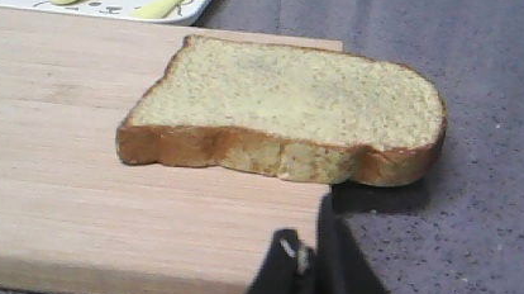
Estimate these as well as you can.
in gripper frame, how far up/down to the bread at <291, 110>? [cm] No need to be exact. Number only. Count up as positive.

-3

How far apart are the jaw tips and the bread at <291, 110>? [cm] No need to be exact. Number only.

17

